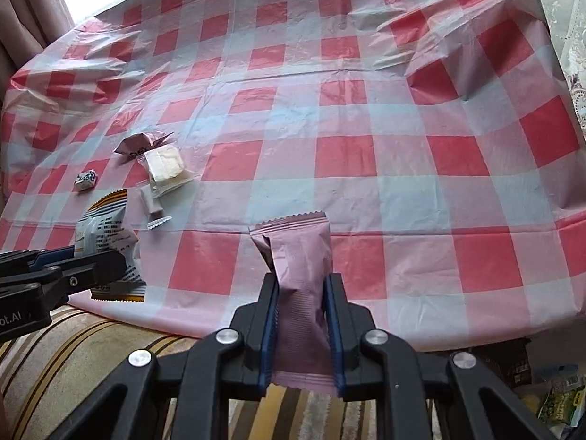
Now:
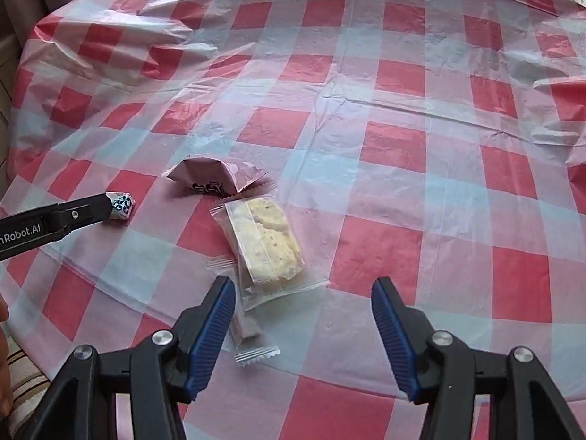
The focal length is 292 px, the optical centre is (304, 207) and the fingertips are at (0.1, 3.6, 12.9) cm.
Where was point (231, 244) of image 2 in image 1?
[148, 171]
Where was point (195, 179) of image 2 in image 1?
[131, 149]
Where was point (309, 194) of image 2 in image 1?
[195, 139]
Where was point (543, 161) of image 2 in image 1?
[382, 79]
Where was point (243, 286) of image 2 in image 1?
[151, 186]
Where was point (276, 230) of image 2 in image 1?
[171, 158]
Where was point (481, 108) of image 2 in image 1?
[327, 59]
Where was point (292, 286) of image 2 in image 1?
[178, 180]
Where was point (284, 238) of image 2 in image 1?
[175, 160]
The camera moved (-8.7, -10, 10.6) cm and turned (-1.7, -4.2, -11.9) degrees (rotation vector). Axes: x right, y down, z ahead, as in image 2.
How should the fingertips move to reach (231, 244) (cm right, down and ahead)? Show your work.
Match in image 1: (148, 171)
Lens distortion: too large to triangulate
Depth ≈ 18.0 cm
Right of the camera ≈ -4.6 cm
Down from the camera ≈ 2.4 cm
Offset = (right, down, depth) - fingertips = (-4.6, 2.4, 18.0) - (0.1, 3.6, 12.9) = (-4.7, -1.2, 5.1) cm
Would the fingertips close on that exact spot? no
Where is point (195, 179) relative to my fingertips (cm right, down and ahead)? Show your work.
Match in image 1: (131, 149)
Lens distortion: too large to triangulate
Depth ≈ 21.9 cm
Right of the camera ≈ -8.6 cm
Down from the camera ≈ -2.2 cm
Offset = (right, down, depth) - fingertips = (-8.6, -2.2, 21.9) - (0.1, 3.6, 12.9) = (-8.7, -5.8, 9.0) cm
Would the fingertips close on that exact spot? no
